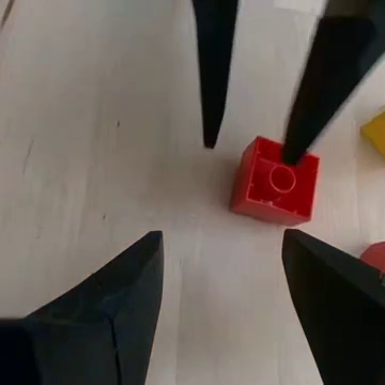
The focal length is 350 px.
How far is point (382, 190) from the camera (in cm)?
19.3
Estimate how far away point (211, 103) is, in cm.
11.3
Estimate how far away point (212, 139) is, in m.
0.121
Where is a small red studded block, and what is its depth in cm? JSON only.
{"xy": [276, 181], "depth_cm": 15.8}
